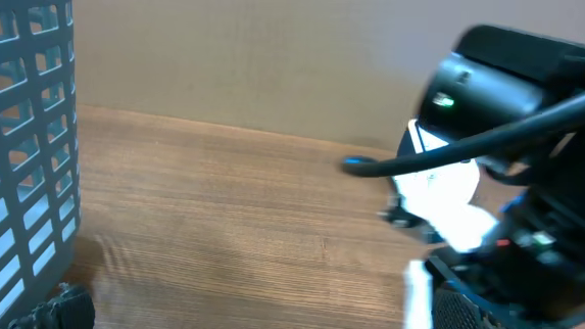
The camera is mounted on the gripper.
Question: Give the lateral move that would center the gripper on the grey basket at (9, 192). I need it in inches. No need to be exact. Just the number. Positive means right.
Answer: -6

Question: What's the range from the camera to the grey basket? I need it in inches. No need to be exact. Just the number.
Answer: 7

